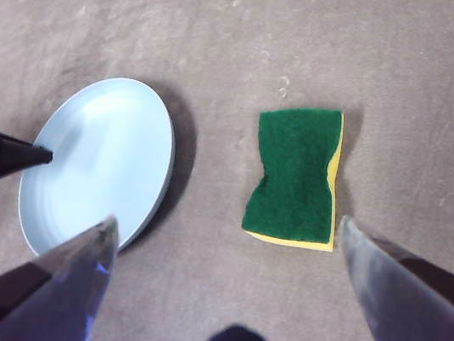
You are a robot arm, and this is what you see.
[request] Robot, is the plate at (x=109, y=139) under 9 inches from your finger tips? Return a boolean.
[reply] false
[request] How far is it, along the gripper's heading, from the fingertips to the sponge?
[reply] 4.9 inches
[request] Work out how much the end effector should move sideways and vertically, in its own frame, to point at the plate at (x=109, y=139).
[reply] 5.2 inches left, then 2.5 inches down
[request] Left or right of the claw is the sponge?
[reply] right
